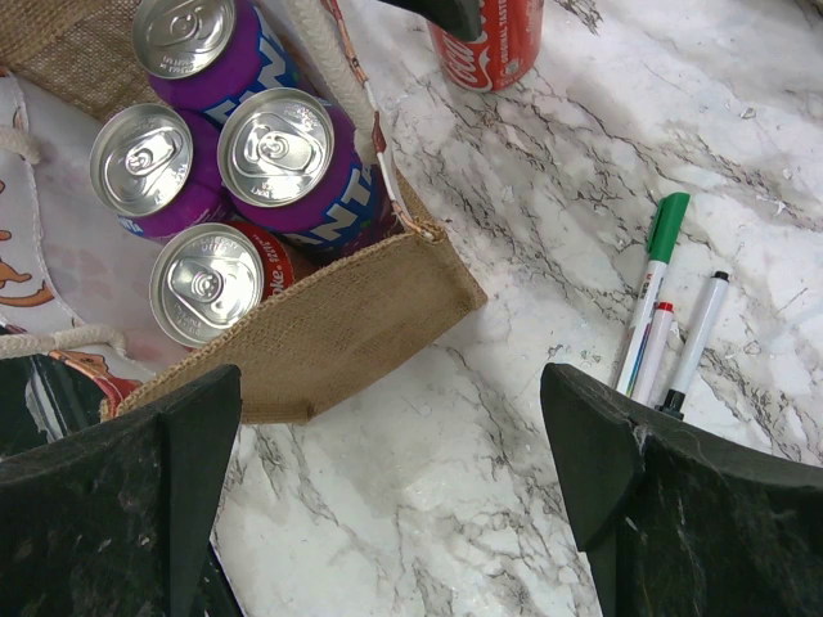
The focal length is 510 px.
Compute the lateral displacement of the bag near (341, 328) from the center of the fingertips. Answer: 0.023 metres to the left
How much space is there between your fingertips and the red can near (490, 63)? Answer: 0.220 metres
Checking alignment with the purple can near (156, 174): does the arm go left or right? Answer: left
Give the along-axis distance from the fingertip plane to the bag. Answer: 0.049 metres
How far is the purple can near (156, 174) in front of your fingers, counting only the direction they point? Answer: 0.112 metres
